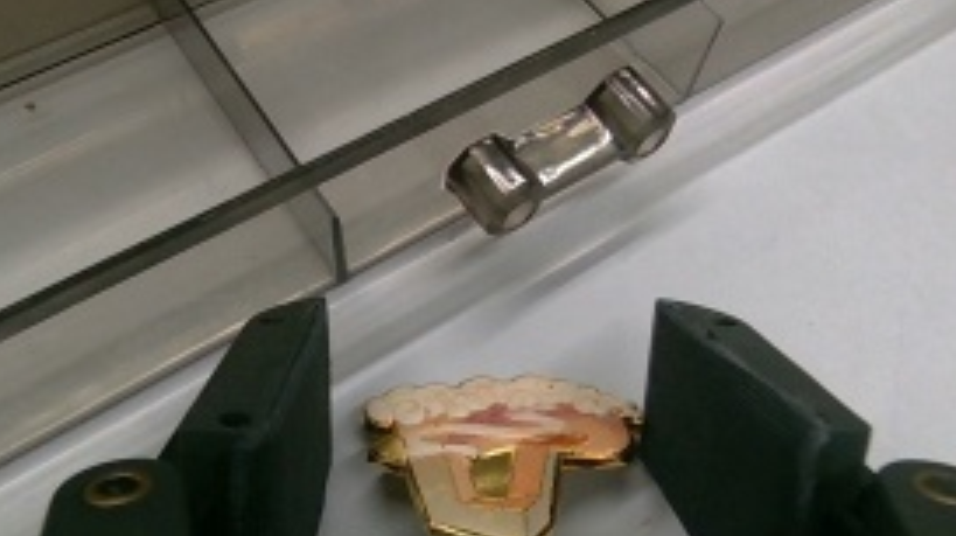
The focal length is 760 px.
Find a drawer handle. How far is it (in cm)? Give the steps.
Location: (562, 148)
Edges: (463, 203), (658, 92)
Apparent size = sqrt((658 - 463)**2 + (203 - 92)**2) = 224 px
Physical size ~ 3.4 cm
Depth = focal length * physical size / apparent size = 760 * 3.4 / 224 = 11.5 cm
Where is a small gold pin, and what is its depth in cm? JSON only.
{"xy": [499, 460], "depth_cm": 9.1}
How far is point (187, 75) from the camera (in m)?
0.137
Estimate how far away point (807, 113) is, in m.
0.137
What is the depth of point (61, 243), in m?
0.122
